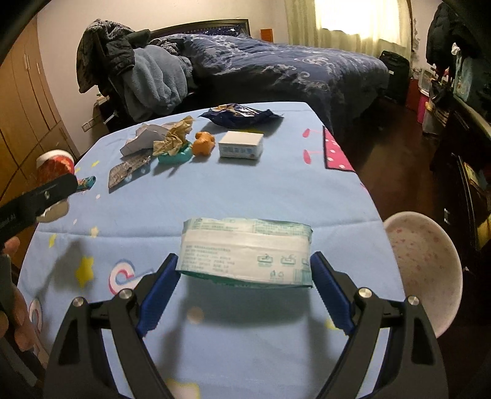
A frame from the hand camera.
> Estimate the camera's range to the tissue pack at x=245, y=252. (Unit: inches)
~4.2in
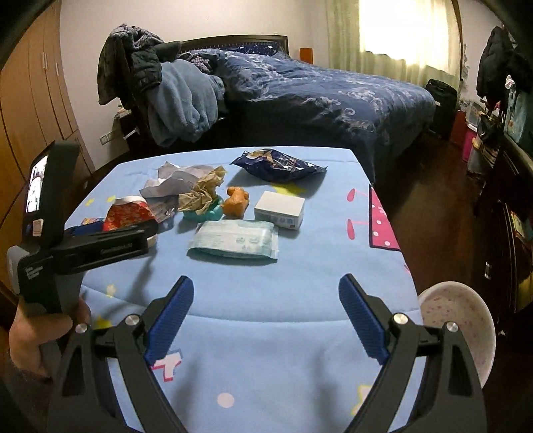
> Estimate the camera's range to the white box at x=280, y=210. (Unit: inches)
~8.6in
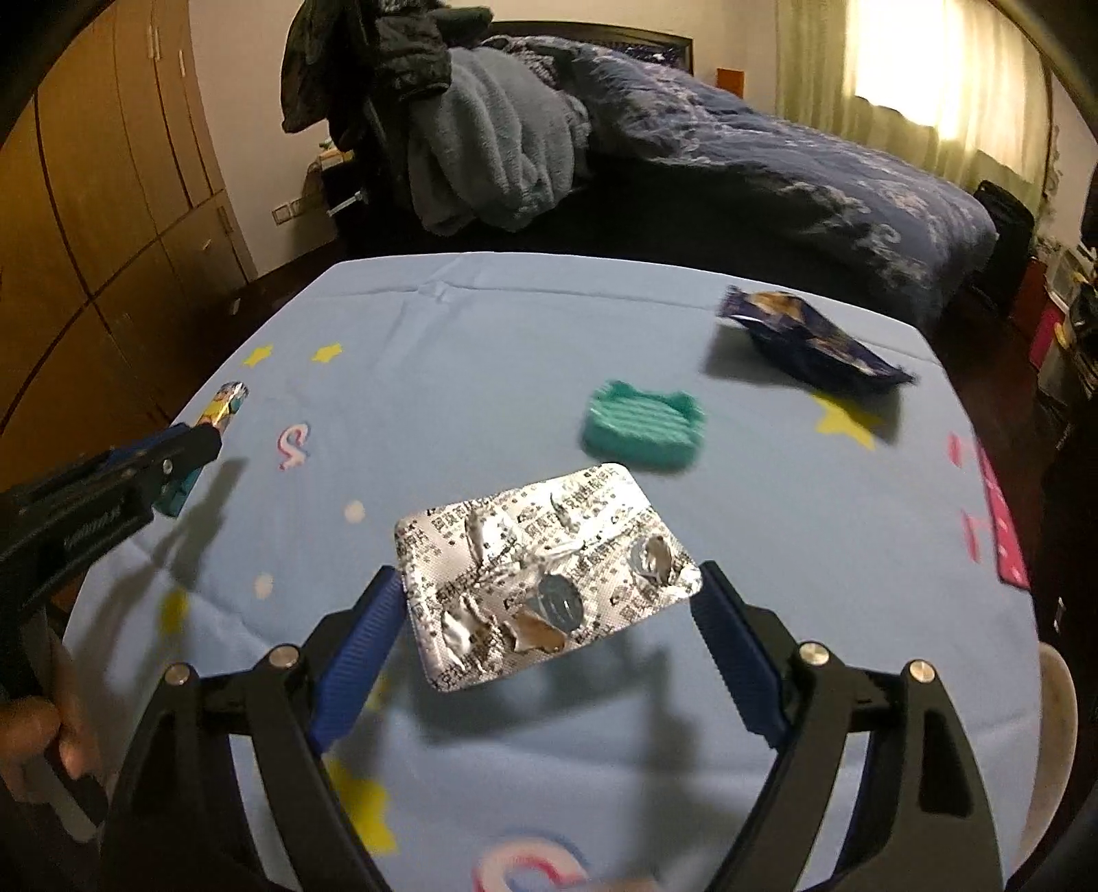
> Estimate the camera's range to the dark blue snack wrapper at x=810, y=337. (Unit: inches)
~7.8in
